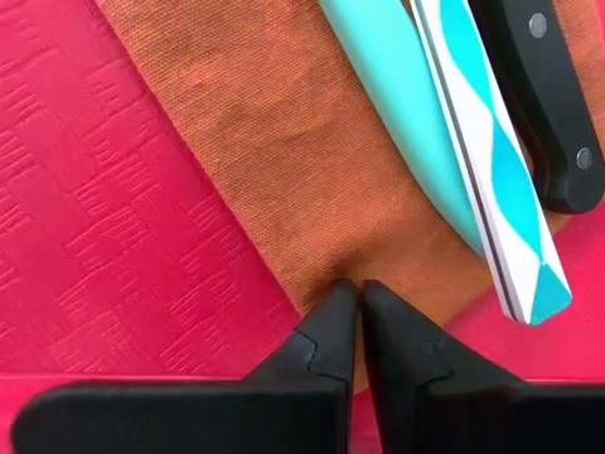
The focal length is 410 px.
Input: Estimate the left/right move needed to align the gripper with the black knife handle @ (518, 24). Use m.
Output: right: 0.033
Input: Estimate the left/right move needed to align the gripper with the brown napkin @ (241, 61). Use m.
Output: left: 0.027
